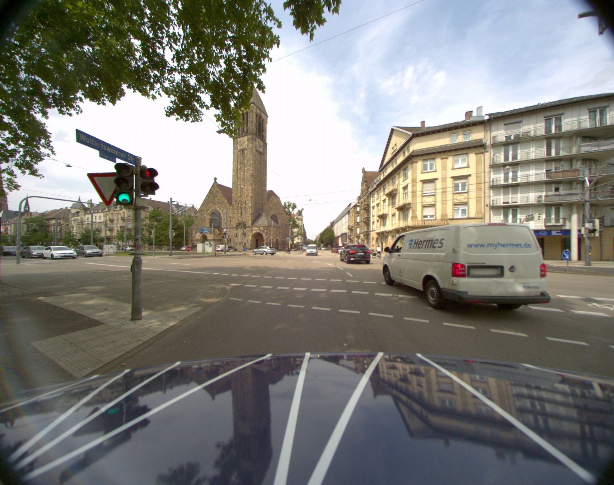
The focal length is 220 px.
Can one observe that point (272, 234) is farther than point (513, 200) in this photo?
Yes

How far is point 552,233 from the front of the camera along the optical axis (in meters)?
26.6

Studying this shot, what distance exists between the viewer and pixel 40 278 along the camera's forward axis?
10.0 m

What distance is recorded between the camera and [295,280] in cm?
990

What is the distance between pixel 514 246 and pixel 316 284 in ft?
23.3

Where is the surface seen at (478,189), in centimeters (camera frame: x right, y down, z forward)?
(2310, -750, 2921)

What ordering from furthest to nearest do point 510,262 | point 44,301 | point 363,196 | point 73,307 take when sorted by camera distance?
1. point 363,196
2. point 44,301
3. point 73,307
4. point 510,262

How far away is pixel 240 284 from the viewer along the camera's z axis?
9512 mm

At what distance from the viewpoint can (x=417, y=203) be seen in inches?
1275

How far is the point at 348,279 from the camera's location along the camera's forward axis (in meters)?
11.1

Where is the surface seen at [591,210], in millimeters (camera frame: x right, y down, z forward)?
(34674, -4181, 26350)

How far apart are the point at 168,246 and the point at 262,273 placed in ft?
212

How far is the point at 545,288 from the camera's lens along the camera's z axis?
12.4 feet

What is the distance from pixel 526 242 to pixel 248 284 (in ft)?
28.6

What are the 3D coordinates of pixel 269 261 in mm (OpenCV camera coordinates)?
(-3814, 1588, 21171)

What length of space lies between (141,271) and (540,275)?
18379mm

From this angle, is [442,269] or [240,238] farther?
[240,238]

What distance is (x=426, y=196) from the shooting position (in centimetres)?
3209

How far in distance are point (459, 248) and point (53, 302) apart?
33.6 feet

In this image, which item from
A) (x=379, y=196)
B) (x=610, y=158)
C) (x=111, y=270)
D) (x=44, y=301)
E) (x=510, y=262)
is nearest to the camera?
(x=510, y=262)

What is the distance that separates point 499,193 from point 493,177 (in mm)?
2254

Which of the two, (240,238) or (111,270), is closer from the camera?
(111,270)

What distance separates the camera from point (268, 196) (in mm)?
71419
